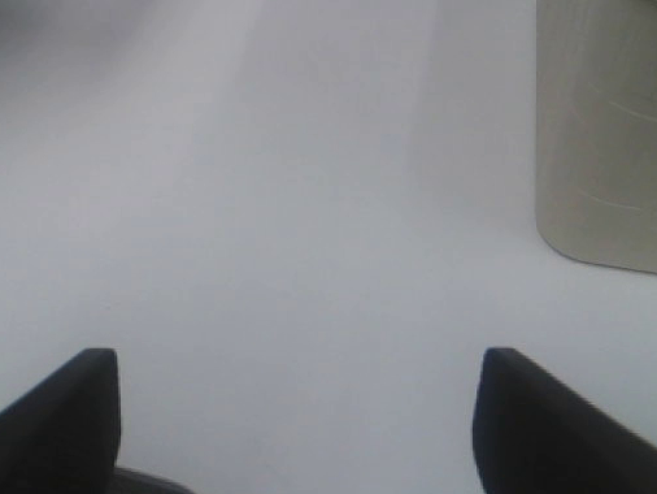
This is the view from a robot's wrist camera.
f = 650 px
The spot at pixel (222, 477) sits 13.9 inches from the camera.
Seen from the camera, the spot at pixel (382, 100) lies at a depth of 20.7 inches.
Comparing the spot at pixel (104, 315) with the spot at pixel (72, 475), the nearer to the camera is the spot at pixel (72, 475).
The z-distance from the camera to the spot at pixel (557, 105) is 15.5 inches.
